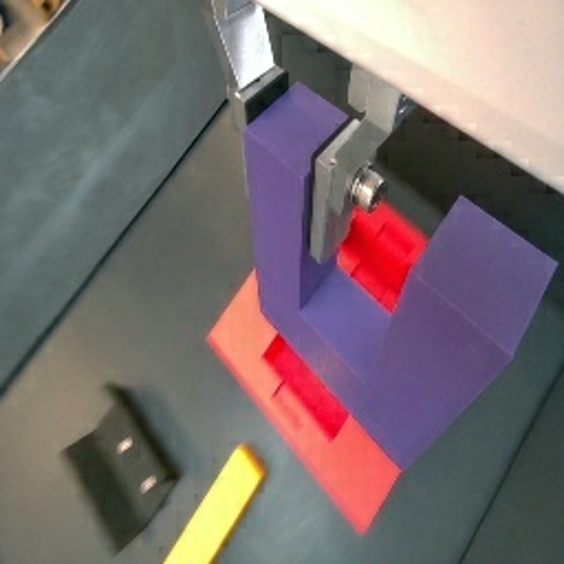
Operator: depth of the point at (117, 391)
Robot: From where the picture was taken, the point at (117, 391) is about 43.8 centimeters away.
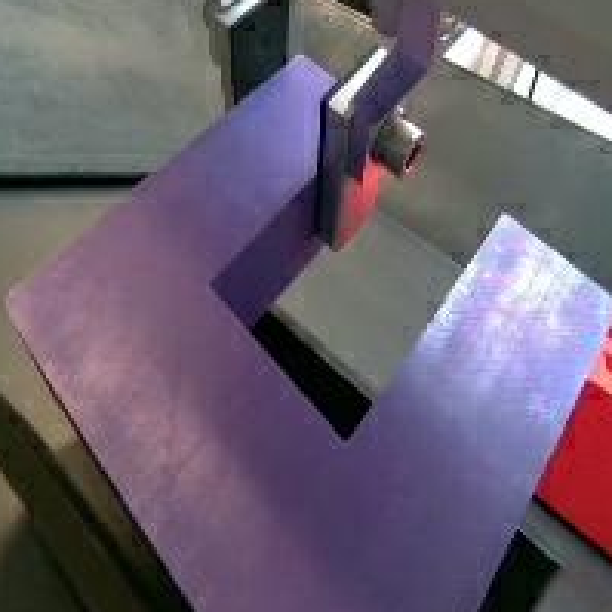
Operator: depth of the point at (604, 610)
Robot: From where the picture was taken, the point at (604, 610) is about 20.5 centimeters away.
